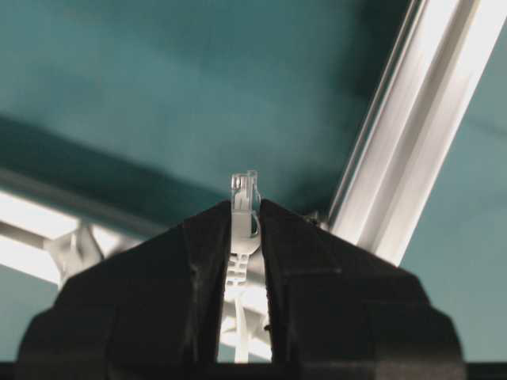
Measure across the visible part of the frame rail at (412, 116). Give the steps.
Physical span ~ 3.0 cm
Edge pixels: (380, 102), (455, 135)
Span in pixels = sqrt((455 - 380)**2 + (135 - 102)**2) = 82 px
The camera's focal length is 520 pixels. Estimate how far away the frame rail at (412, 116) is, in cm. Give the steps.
Distance from the camera = focal length * physical span / span in pixels = 520 * 3.0 / 82 = 19.0 cm
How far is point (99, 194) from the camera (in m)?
0.239
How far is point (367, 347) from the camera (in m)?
0.070
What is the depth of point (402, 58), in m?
0.195
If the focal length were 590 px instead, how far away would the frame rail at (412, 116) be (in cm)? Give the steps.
Distance from the camera = focal length * physical span / span in pixels = 590 * 3.0 / 82 = 21.6 cm
